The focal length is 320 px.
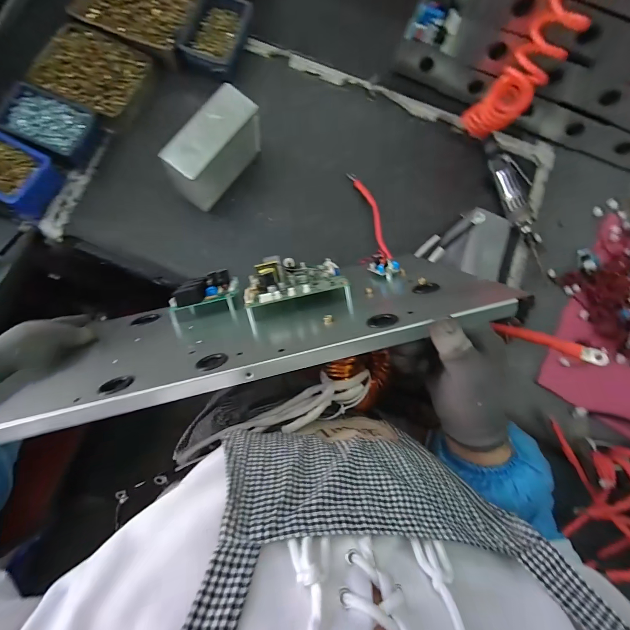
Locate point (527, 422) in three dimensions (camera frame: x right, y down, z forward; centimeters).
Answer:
(38.3, 19.4, 58.5)

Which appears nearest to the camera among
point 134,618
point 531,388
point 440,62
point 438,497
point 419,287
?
point 134,618

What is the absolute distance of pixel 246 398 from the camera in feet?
1.533

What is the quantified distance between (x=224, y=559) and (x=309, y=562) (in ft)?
0.153

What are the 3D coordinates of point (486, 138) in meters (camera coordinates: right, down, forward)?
(0.348, -0.359, 0.659)

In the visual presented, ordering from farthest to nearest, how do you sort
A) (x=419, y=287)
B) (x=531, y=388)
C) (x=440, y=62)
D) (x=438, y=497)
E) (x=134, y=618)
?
(x=440, y=62) → (x=531, y=388) → (x=419, y=287) → (x=438, y=497) → (x=134, y=618)

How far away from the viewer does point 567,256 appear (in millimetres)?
679

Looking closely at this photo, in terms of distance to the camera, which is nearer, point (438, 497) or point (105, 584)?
point (105, 584)

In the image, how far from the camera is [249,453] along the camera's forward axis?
250mm

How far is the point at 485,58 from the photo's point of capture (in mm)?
612

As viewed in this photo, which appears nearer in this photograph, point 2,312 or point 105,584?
point 105,584

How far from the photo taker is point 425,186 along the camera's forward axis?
2.101 ft

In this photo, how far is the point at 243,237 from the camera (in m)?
0.606

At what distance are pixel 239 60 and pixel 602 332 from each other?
0.900m

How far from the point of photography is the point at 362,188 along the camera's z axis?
0.623 m

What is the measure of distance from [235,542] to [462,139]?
78.4 centimetres

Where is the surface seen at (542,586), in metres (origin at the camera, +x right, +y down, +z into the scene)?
(0.140, 0.167, 0.200)

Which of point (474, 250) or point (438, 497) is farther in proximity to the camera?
point (474, 250)

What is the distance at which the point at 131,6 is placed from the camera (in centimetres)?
65.2

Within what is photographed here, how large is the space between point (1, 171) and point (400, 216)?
69.9cm

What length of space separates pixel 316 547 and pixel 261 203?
22.12 inches

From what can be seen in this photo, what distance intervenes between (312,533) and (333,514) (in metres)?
0.019

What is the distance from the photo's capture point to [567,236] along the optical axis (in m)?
0.699
